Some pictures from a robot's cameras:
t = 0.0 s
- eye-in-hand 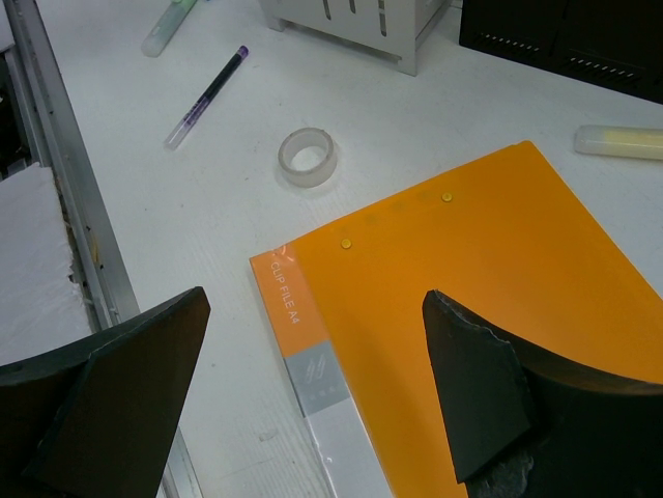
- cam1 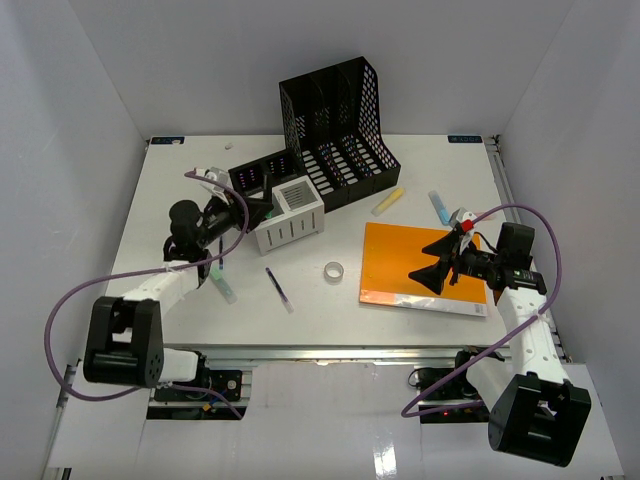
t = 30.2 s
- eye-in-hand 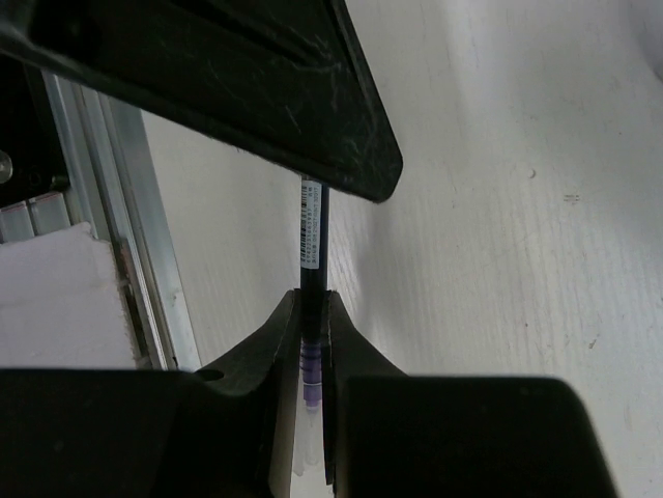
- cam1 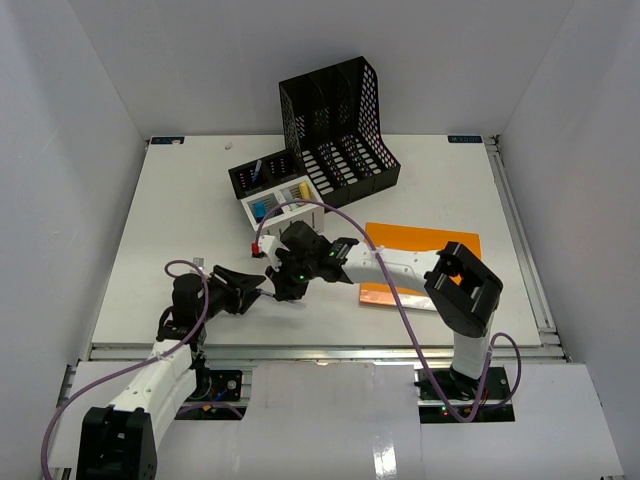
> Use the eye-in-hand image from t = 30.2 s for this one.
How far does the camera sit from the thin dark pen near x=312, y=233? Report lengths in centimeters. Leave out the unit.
13.6
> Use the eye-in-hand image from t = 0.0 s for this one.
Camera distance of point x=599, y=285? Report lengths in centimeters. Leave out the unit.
27.5
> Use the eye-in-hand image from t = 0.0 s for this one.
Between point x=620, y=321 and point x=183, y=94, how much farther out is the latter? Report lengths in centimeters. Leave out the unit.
17.4
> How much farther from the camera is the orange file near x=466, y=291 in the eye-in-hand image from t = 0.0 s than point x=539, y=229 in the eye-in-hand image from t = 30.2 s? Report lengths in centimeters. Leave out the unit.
10.5
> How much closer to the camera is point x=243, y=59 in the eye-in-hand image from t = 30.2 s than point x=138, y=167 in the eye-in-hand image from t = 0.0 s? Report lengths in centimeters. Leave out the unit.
32.2
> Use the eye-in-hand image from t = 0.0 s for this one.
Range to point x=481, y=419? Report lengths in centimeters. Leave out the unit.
9.6
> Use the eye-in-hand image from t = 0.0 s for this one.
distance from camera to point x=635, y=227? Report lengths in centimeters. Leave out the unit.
29.0
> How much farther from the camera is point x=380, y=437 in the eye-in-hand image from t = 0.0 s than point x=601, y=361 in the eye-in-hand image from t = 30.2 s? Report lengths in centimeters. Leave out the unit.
7.4
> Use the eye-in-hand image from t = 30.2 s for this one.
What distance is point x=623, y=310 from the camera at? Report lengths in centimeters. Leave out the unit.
17.6
